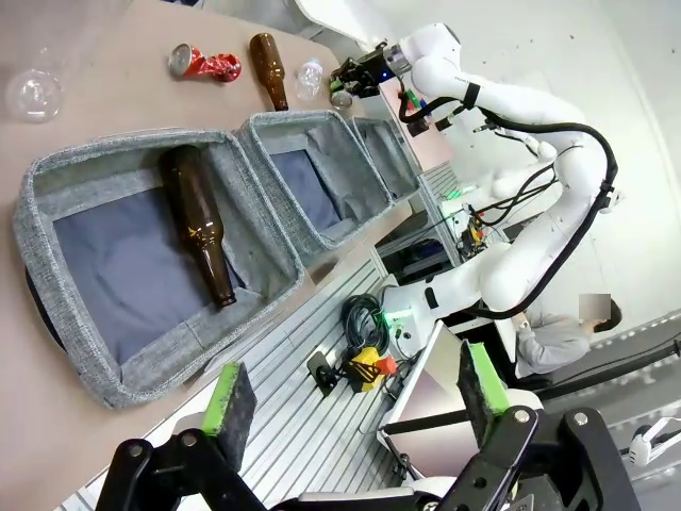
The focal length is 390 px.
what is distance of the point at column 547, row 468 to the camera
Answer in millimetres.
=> 89 mm
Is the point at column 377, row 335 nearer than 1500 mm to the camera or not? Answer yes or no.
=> yes
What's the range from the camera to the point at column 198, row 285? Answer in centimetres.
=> 43.4 cm
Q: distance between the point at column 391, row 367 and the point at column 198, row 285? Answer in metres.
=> 0.517 m
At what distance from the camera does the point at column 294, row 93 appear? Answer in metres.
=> 0.807 m
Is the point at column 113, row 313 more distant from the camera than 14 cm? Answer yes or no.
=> yes
